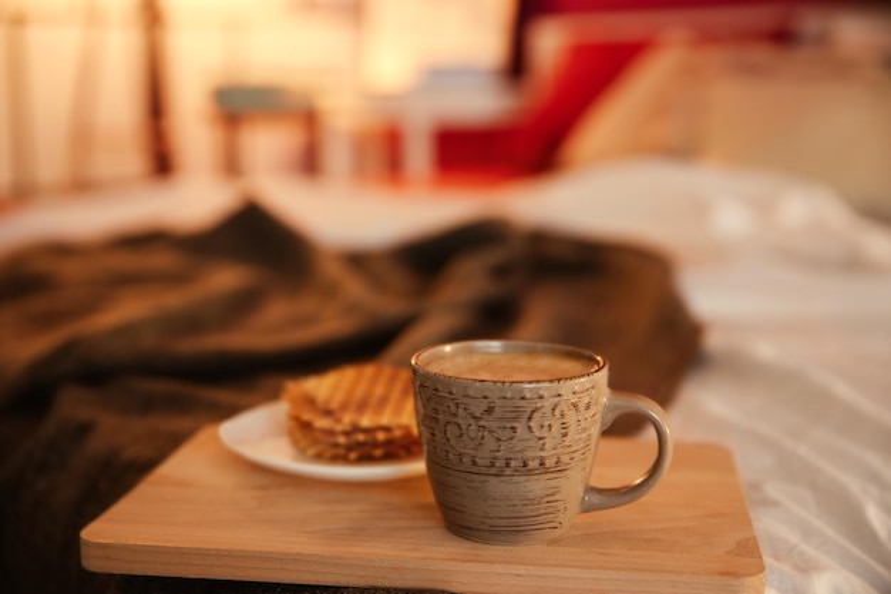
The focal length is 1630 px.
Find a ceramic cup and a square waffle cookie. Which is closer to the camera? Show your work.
Ceramic cup: pixel (520, 438), depth ≈ 77.9 cm
Square waffle cookie: pixel (353, 413), depth ≈ 91.7 cm
Compare the depths: 77.9 < 91.7
Closer to the camera: ceramic cup
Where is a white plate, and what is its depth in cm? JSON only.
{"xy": [283, 457], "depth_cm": 89.3}
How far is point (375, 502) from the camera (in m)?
0.841
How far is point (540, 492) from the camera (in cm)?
78.6
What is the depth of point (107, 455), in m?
1.041
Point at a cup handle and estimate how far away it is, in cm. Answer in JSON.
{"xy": [658, 465], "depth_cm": 80.6}
